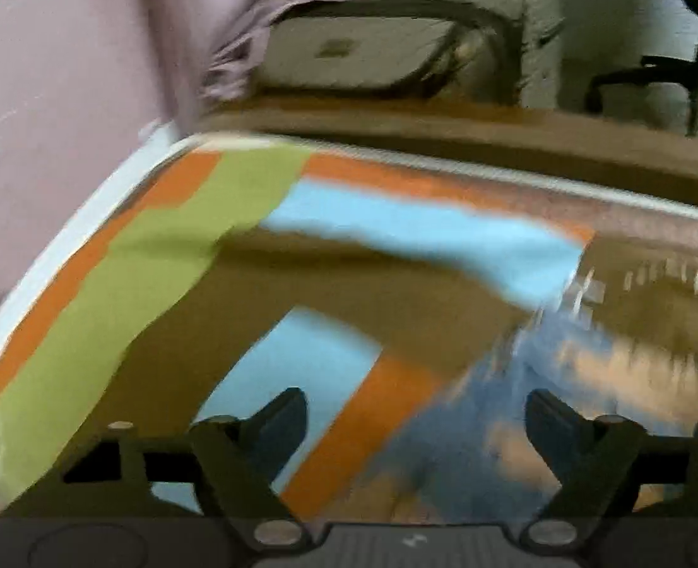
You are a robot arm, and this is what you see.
[request] More than 16 cm between the camera and the spot at column 171, row 508?
[reply] No
[request] the camera and the spot at column 645, row 129 less than 10 cm apart?
[reply] No
[request] Please report the distance between the lens and the spot at column 419, row 106. In centimetres, please. Leave out the unit.
[reply] 40.3
